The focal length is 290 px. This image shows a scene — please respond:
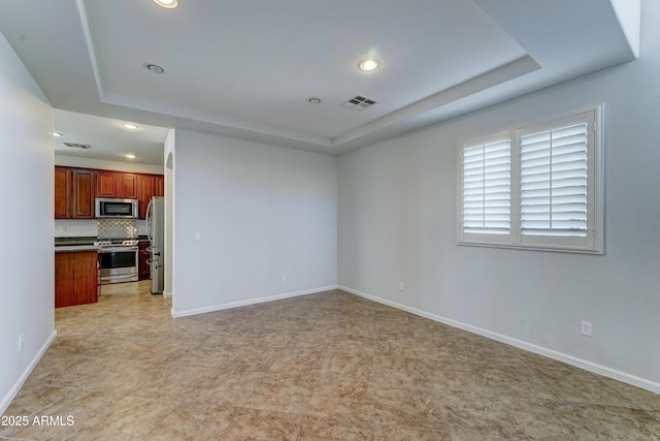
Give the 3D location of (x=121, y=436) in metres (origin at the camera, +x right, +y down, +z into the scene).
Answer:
(-1.29, 1.33, 1.79)

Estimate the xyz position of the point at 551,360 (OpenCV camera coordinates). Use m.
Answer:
(2.09, 1.32, 2.74)

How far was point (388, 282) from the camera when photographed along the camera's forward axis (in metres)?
4.60

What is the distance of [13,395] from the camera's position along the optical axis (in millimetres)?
2174

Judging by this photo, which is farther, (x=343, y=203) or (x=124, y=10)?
(x=343, y=203)

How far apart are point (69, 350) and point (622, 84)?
18.6 ft

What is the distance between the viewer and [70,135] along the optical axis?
16.0 ft

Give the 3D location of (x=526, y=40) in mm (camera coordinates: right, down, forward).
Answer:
(1397, -1276, 2062)

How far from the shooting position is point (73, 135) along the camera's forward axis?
4867 mm

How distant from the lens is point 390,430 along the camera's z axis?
1849mm

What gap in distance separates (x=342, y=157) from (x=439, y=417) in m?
4.39

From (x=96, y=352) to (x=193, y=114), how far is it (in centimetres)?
285

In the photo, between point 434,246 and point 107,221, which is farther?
point 107,221

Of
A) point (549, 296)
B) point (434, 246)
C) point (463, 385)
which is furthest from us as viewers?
point (434, 246)

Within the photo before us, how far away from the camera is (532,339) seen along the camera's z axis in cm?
294

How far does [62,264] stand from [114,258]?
72.2 inches

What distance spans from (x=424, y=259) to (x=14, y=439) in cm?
403

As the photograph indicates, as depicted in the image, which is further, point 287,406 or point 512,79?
point 512,79

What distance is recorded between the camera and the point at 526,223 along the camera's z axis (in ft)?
9.74

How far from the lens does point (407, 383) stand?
2.38m

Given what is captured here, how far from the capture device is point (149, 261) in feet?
19.2

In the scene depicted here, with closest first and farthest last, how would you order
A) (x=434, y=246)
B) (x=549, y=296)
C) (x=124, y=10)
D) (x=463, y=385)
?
(x=124, y=10)
(x=463, y=385)
(x=549, y=296)
(x=434, y=246)

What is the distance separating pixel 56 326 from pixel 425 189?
510 centimetres
